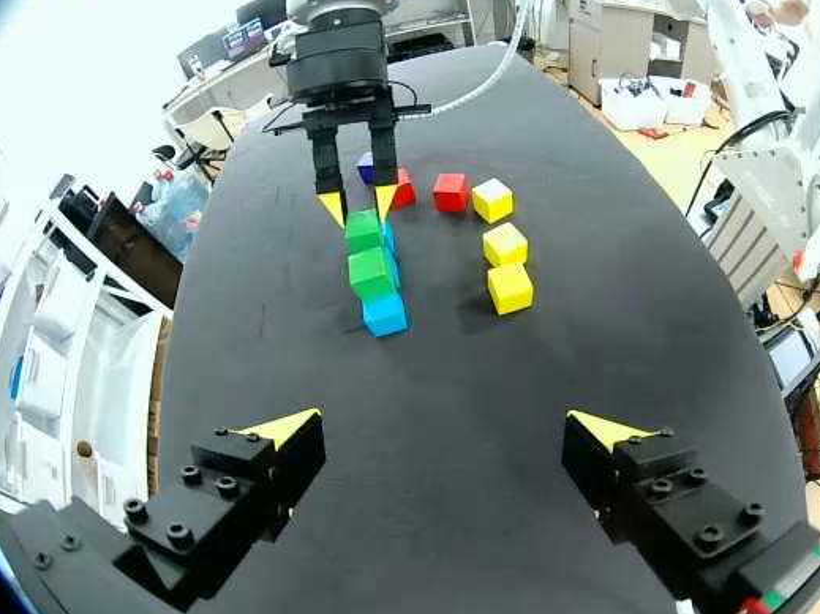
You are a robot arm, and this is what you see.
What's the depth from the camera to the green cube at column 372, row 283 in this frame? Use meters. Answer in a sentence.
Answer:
The picture puts the green cube at column 372, row 283 at a depth of 0.262 m.
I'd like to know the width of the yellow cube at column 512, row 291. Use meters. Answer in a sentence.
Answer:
The width of the yellow cube at column 512, row 291 is 0.034 m.
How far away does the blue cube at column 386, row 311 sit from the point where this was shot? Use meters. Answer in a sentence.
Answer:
The depth of the blue cube at column 386, row 311 is 0.274 m.
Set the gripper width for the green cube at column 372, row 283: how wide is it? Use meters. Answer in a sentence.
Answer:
The green cube at column 372, row 283 is roughly 0.033 m across.
